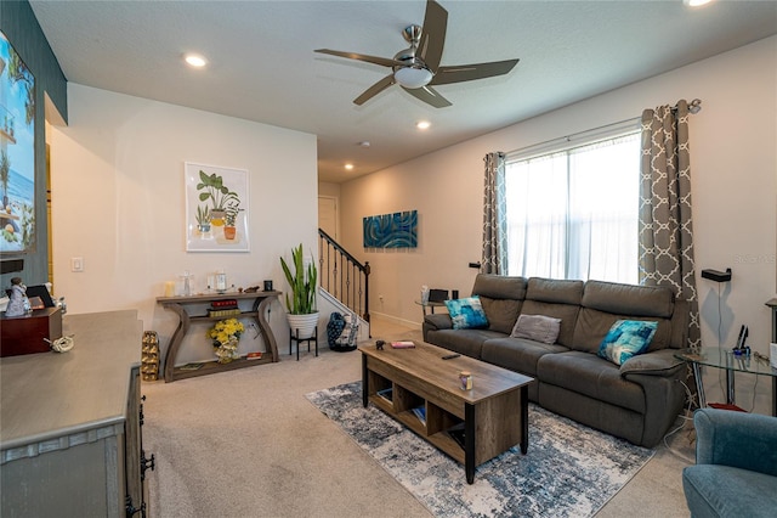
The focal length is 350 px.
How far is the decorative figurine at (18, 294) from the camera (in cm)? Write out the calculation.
Opposite edges: (16, 276), (18, 316)
Physical size ≈ 16.2 cm
Size in the image = sqrt((18 - 16)^2 + (316 - 276)^2) = 40 px
Depth = focal length * physical size / size in the image = 350 * 16.2 / 40 = 141.8 cm
